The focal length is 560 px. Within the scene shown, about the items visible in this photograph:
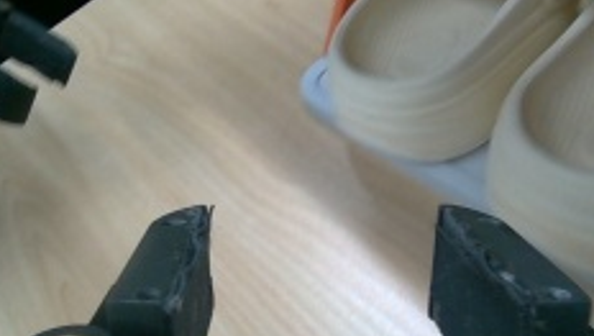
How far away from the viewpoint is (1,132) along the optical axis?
0.41 m

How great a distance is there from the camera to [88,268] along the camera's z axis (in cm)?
30.2

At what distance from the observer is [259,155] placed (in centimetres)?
32.1

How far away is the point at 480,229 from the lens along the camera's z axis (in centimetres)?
9.3

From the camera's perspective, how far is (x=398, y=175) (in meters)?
0.28

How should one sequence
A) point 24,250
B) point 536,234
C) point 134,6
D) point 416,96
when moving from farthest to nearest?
point 134,6 > point 24,250 > point 416,96 > point 536,234

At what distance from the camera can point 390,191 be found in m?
0.28

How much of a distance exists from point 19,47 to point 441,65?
22.2cm

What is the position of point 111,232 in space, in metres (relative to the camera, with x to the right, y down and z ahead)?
(-0.106, 0.037, 0.314)

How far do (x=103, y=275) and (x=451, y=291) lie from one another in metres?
0.24

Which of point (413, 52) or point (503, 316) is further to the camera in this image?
point (413, 52)

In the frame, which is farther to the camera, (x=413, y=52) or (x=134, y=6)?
(x=134, y=6)

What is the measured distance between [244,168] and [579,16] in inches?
6.97

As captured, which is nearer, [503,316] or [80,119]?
[503,316]

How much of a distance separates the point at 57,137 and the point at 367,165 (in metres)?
0.23

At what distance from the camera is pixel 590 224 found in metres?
0.19

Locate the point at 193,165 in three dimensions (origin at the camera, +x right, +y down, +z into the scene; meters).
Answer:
(-0.061, -0.001, 0.330)

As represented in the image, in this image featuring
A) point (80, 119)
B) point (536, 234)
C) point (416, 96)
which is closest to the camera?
point (536, 234)

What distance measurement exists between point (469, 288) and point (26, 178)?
35.0 cm

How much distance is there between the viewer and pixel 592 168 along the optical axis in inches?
8.19

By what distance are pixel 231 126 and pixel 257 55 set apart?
0.212 ft

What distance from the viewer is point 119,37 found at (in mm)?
446

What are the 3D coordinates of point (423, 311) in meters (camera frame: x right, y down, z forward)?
(0.054, 0.061, 0.234)
